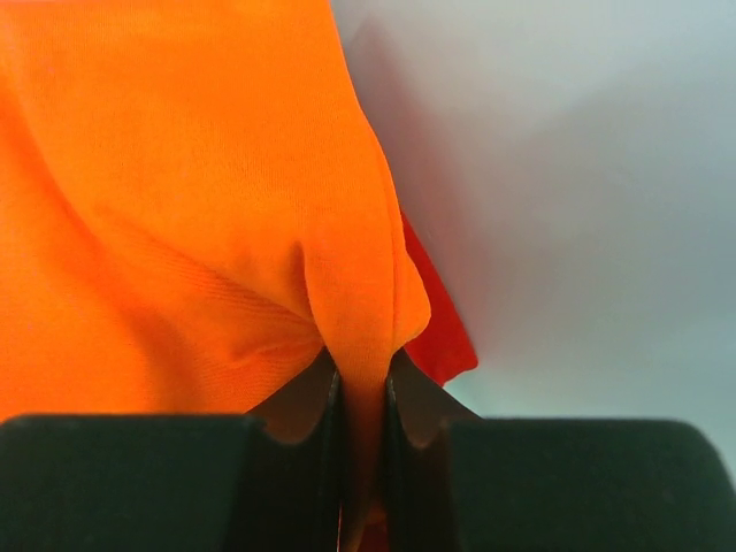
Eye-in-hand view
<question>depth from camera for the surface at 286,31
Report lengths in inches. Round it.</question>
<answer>The camera is 6 in from the surface at 286,31.</answer>
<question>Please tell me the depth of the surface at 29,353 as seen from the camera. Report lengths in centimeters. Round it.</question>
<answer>Depth: 14 cm.</answer>
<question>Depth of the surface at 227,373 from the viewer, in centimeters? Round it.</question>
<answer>About 15 cm.</answer>
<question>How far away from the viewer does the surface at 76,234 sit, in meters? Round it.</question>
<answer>0.15 m or so.</answer>
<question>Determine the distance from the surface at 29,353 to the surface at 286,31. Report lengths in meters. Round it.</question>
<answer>approx 0.13 m</answer>
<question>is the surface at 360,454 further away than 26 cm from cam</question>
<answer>no</answer>
